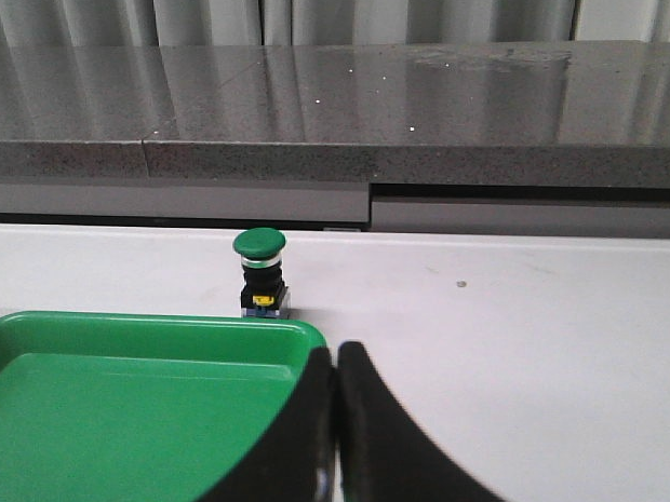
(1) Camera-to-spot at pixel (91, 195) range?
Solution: roughly 22.5 inches
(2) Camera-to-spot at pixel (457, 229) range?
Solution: roughly 21.6 inches
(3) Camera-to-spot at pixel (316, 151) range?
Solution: roughly 20.0 inches
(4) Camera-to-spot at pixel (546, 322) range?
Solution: roughly 16.3 inches
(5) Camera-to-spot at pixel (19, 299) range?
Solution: roughly 18.4 inches
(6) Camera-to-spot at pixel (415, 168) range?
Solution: roughly 19.8 inches
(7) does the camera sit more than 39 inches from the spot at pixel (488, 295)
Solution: no
